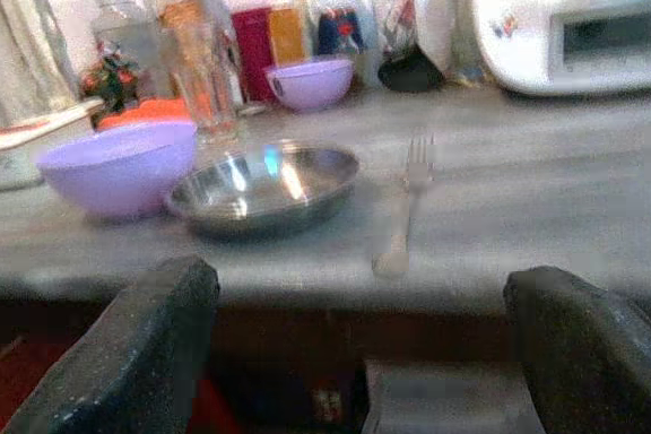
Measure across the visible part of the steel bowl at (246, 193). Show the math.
True size ≈ 14.2 cm
Edge pixels: (171, 207), (356, 173)
Size in the image = √((356 − 171)² + (207 − 173)²) = 188 px
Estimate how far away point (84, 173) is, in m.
0.35
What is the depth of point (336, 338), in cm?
28.4
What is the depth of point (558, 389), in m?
0.08
